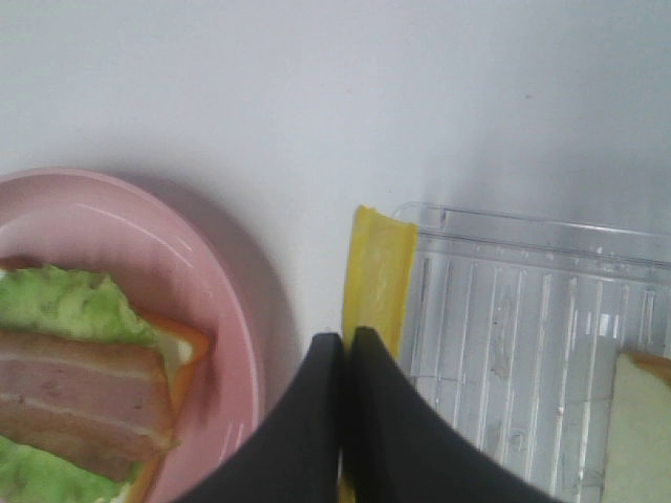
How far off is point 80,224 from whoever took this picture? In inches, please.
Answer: Maybe 10.3 inches.
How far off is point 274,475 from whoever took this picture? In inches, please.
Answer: Maybe 2.6 inches.
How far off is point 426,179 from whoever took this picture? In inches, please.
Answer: Maybe 9.6 inches.
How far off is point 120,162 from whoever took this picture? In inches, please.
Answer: Maybe 10.6 inches.
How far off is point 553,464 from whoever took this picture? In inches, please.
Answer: Maybe 9.2 inches.
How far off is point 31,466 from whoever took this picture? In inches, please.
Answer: Maybe 9.6 inches.
